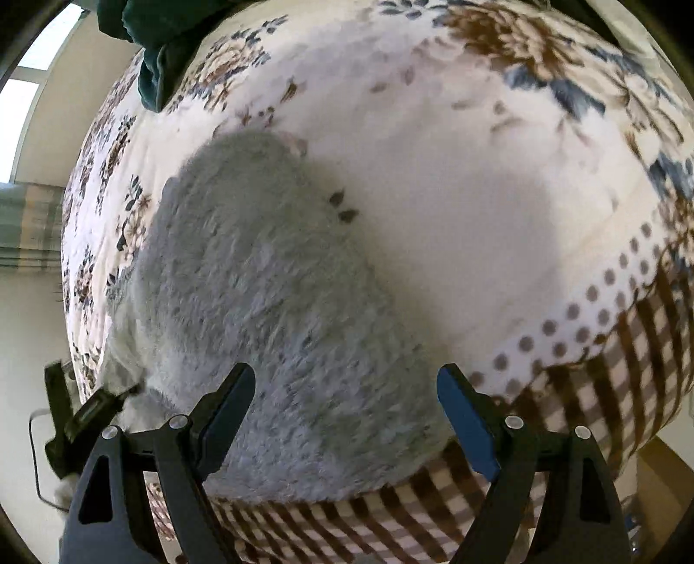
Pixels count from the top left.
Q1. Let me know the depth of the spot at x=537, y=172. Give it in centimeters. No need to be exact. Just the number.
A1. 15

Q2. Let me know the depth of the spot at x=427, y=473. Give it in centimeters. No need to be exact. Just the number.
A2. 17

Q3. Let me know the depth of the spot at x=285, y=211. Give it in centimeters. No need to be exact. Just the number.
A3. 17

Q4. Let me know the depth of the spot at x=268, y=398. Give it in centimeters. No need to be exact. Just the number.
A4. 15

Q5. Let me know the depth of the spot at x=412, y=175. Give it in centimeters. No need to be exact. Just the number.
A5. 20

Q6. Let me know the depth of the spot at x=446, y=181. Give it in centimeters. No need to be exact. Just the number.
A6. 19

